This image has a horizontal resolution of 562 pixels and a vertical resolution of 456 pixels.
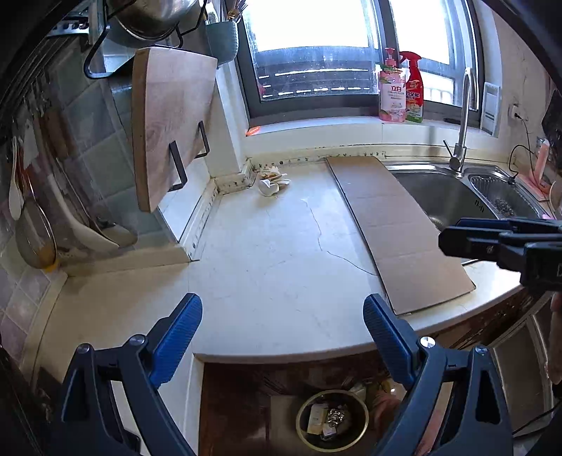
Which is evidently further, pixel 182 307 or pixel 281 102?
pixel 281 102

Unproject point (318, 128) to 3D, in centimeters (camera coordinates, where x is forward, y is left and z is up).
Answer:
(57.8, -11.4, 32.4)

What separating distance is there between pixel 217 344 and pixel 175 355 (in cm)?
21.1

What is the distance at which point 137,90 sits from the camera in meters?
0.15

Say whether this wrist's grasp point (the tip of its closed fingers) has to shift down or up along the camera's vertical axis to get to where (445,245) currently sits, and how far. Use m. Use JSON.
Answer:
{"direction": "up", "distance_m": 0.030}

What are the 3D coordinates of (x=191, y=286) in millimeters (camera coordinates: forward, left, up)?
(346, 152, -84)

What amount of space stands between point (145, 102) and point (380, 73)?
664 millimetres

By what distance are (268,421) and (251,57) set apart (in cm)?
132.7

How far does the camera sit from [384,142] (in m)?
0.59

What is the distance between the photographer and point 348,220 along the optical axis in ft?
1.34

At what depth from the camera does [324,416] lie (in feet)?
1.93

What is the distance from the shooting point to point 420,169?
1.810 ft

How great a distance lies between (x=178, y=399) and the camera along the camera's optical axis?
0.661ft

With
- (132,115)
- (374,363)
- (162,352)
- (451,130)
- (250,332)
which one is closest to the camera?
(162,352)

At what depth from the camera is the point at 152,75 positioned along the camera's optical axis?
0.512 feet

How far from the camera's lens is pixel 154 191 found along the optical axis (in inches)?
10.29

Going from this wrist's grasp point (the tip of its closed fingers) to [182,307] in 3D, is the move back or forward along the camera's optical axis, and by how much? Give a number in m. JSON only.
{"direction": "back", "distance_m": 0.036}

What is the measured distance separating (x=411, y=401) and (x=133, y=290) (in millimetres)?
460

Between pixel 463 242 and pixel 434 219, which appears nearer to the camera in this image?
pixel 463 242

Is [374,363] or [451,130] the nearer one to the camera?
[374,363]

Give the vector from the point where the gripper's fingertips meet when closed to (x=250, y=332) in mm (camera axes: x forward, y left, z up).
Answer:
(141, 40, -92)

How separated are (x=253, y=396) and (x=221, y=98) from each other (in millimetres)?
831

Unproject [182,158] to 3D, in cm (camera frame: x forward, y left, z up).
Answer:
(33.9, 17.4, 14.2)

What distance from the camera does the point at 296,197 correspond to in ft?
1.62

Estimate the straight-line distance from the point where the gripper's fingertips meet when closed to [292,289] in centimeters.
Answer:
18.8

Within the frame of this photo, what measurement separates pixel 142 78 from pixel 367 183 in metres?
0.49

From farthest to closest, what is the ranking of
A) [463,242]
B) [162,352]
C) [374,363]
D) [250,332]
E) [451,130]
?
[451,130], [374,363], [250,332], [463,242], [162,352]
